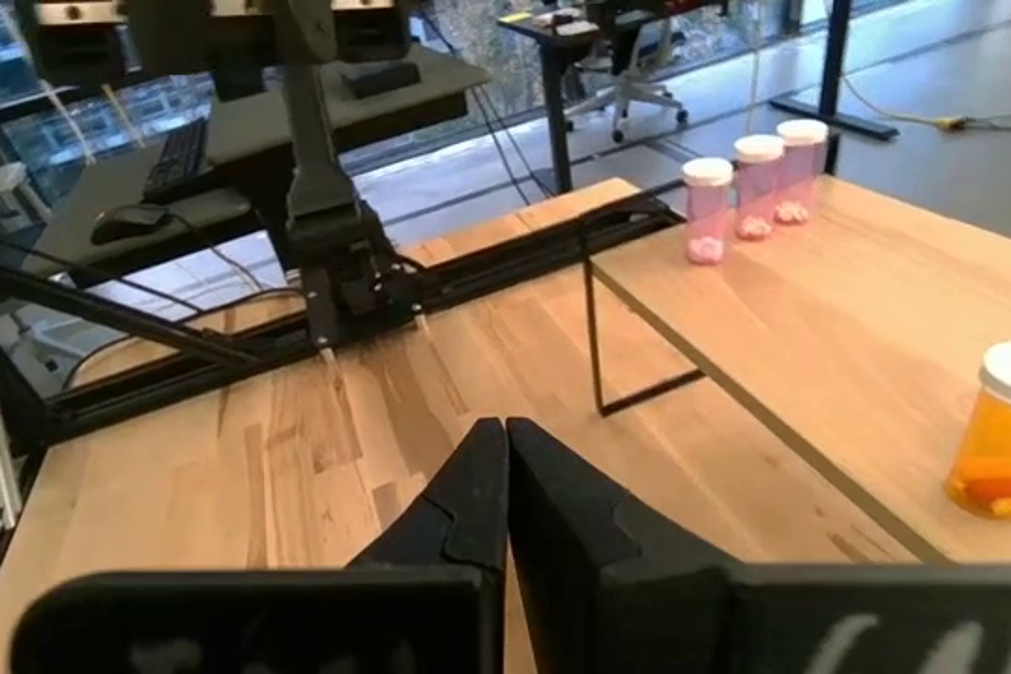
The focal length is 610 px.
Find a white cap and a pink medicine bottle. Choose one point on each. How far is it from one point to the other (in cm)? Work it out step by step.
White cap: at (706, 171), depth ≈ 35.8 cm
Pink medicine bottle: at (802, 131), depth ≈ 37.1 cm
Difference in the image plane ≈ 7.0 cm
Depth difference = 37.1 - 35.8 = 1.3 cm
Distance = √(difference in the image plane² + depth difference²) = √(7.0² + 1.3²) = 7.1 cm
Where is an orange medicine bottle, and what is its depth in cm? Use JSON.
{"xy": [996, 467], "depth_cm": 20.7}
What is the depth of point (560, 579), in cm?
7.0
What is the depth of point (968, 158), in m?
2.304
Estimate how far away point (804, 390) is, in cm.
28.3
